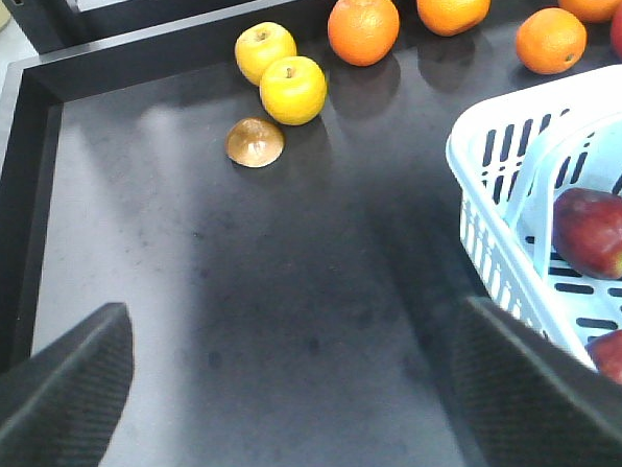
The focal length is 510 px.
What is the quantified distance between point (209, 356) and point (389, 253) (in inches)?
7.95

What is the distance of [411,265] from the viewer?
516mm

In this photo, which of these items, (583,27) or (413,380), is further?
(583,27)

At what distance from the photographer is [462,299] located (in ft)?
1.611

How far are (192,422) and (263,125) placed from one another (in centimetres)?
33.6

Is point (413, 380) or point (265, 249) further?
point (265, 249)

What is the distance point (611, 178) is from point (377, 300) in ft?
0.817

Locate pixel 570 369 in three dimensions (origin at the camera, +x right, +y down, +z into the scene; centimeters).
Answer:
(4.3, 2.3, 9.0)

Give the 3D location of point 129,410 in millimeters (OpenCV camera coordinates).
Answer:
(-161, 157, 470)

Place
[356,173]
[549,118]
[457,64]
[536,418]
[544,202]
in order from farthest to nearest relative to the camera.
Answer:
[457,64] > [356,173] > [549,118] > [544,202] > [536,418]

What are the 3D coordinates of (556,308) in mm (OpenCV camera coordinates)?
(149, 45, 324)

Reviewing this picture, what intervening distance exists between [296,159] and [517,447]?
53.2 cm

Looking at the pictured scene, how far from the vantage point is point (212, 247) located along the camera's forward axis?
1.825ft

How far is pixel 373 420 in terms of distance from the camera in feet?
1.450

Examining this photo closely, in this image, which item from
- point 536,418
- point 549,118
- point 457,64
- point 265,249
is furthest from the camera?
point 457,64

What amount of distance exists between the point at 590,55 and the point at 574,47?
0.069 meters

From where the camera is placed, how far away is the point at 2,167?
575 millimetres

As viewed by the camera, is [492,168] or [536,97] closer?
[536,97]

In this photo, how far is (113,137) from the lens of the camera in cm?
67.2

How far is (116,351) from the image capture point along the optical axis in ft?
0.359

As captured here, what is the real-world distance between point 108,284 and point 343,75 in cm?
39.4

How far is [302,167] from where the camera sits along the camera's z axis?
604 millimetres

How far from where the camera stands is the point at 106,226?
590mm
